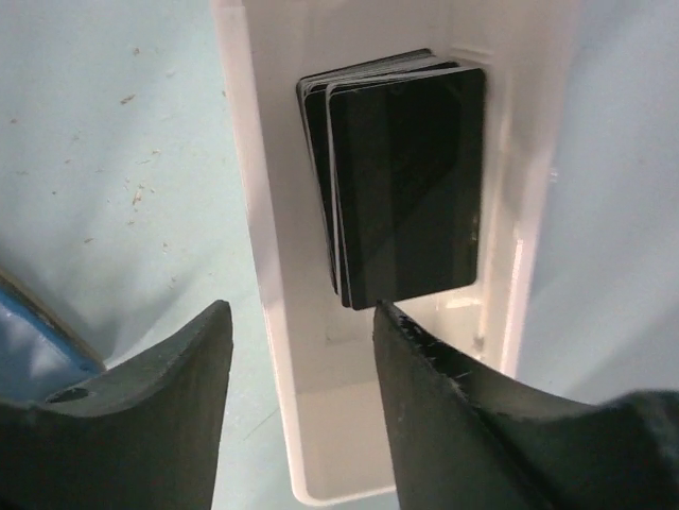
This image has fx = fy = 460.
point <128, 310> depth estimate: 20.6 cm
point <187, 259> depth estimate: 20.1 cm
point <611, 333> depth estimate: 28.9 cm
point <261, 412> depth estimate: 25.6 cm
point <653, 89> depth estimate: 21.6 cm
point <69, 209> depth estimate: 17.8 cm
